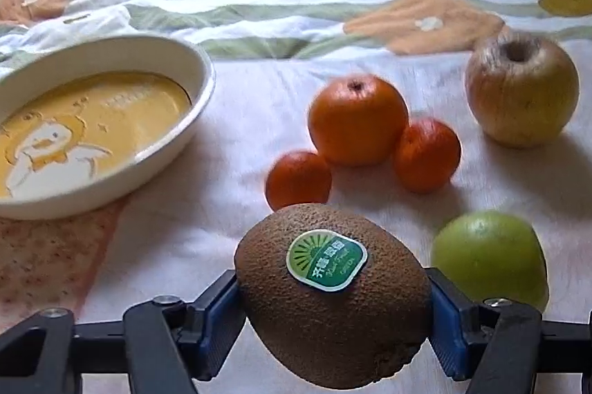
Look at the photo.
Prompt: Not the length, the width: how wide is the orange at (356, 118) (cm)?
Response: 5.6

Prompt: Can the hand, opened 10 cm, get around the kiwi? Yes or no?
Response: yes

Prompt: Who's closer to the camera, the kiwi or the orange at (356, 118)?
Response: kiwi

